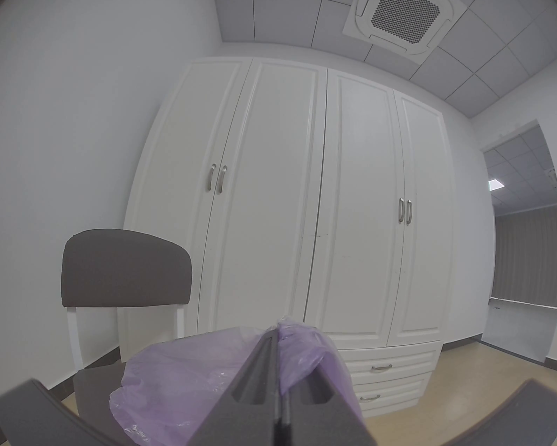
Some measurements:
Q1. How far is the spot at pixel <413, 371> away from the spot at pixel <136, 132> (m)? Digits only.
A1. 1.760

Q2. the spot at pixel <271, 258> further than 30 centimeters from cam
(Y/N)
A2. Y.

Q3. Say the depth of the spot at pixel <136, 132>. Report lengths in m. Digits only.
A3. 0.674

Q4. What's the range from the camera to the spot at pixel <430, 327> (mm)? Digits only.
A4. 628

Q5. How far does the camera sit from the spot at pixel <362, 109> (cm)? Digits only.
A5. 76.8

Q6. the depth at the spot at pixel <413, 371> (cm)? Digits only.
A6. 58.1

